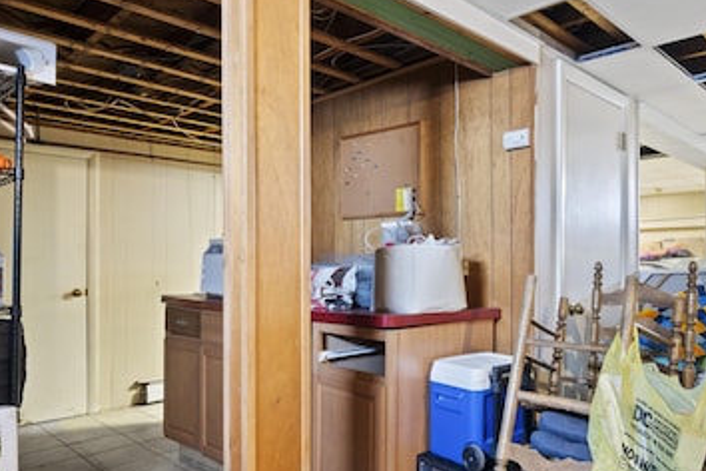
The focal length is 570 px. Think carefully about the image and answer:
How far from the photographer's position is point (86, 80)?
3966mm

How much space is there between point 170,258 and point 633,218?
414 cm

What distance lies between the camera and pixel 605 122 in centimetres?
320

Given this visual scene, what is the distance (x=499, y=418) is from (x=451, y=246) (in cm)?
76

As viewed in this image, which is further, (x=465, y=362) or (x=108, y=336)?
(x=108, y=336)

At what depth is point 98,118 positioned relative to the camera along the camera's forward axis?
4870 mm

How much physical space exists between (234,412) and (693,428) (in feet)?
4.66

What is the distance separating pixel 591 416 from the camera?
5.57 feet

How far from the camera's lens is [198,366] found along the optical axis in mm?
3525

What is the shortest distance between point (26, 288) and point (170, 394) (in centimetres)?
189

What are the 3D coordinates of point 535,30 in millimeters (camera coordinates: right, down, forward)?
(904, -998, 2739)

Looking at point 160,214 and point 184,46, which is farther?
point 160,214

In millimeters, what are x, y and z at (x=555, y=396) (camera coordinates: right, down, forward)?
(778, 617, 2049)

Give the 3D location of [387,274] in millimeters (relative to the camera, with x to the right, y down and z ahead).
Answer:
(165, 175, 2485)

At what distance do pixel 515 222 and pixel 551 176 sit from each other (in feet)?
0.94

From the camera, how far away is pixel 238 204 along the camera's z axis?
5.59ft

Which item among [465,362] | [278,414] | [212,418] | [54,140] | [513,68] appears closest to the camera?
[278,414]

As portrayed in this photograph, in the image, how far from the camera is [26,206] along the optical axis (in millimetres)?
4966

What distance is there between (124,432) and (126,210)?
76.6 inches

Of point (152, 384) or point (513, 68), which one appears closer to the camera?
point (513, 68)

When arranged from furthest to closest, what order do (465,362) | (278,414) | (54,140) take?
(54,140), (465,362), (278,414)

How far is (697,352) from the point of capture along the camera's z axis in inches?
81.2

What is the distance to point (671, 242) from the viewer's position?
810cm
